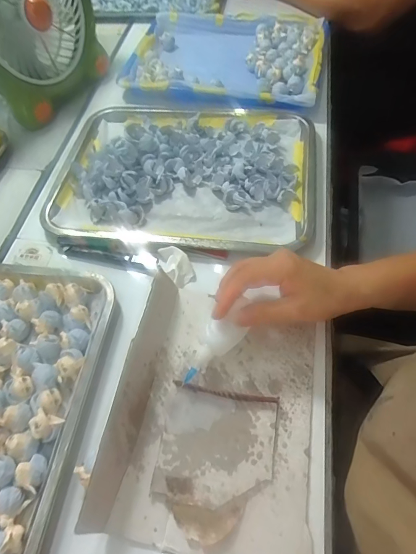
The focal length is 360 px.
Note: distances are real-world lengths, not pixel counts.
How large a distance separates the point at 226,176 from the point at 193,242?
0.385 ft

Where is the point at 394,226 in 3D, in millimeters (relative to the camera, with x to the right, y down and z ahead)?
(426, -116, 821)

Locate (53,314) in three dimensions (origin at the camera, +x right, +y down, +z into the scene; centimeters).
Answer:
(-16.9, 4.1, 39.1)

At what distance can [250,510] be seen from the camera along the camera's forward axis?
29.6 cm

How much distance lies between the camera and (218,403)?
34.4 centimetres

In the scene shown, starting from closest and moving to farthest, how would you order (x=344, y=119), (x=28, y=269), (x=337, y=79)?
(x=28, y=269) → (x=337, y=79) → (x=344, y=119)

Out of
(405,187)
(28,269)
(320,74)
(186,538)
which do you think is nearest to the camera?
(186,538)

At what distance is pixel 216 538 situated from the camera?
0.934ft

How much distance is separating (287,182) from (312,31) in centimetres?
33.9

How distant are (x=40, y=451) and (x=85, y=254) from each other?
0.226 m

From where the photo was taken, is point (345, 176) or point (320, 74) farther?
point (345, 176)

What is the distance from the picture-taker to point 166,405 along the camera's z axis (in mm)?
346

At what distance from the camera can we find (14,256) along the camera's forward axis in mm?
460

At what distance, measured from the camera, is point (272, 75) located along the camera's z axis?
1.900 ft

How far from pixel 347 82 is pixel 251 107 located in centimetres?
65.5

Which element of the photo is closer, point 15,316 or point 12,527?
point 12,527

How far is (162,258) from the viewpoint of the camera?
0.438 meters

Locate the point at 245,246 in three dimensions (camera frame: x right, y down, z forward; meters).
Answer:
(0.045, -0.036, 0.425)

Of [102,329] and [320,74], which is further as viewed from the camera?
[320,74]

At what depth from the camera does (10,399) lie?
1.141 feet

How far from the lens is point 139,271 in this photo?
43.1 centimetres

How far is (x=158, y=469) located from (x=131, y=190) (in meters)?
0.336

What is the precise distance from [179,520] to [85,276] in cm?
26.1
